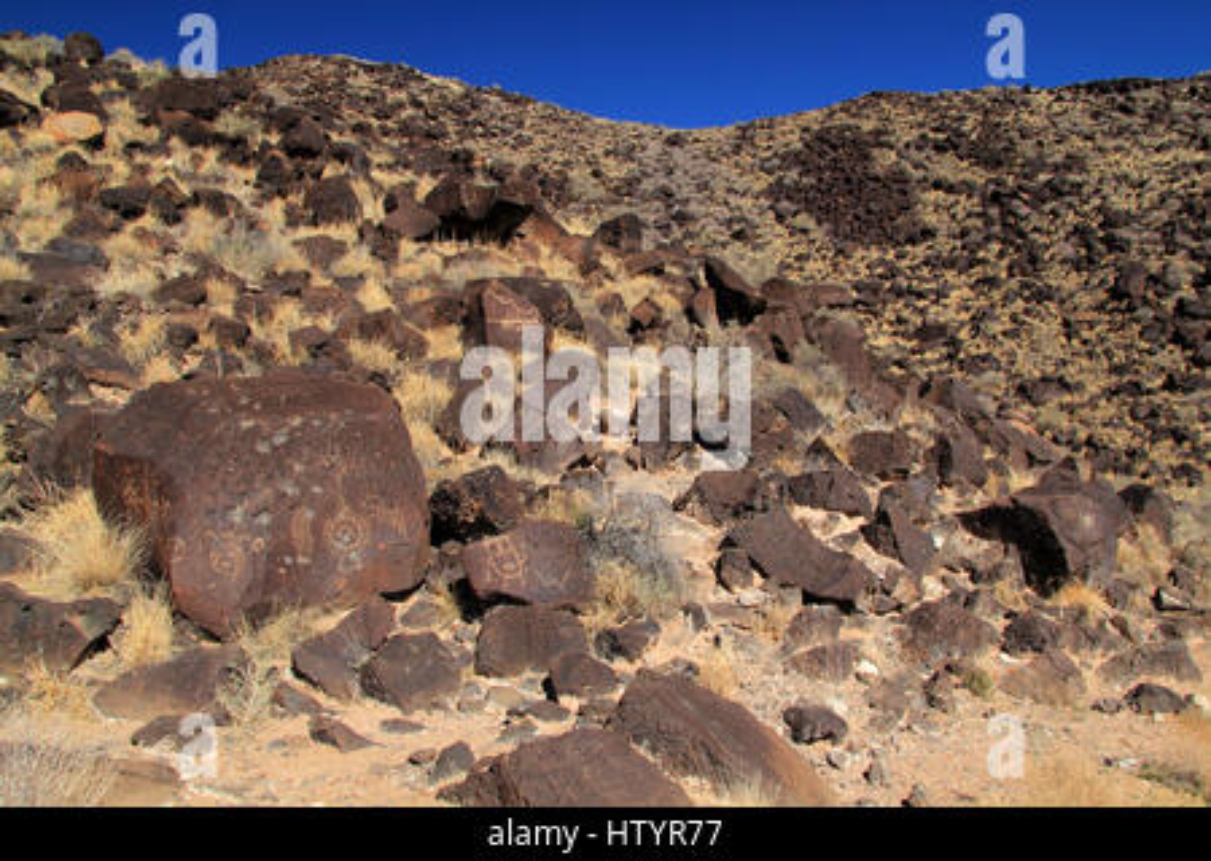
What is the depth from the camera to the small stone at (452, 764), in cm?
368.2
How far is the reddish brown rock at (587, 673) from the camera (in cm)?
454.7
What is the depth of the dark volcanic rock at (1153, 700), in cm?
528.3
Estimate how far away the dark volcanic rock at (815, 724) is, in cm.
447.3
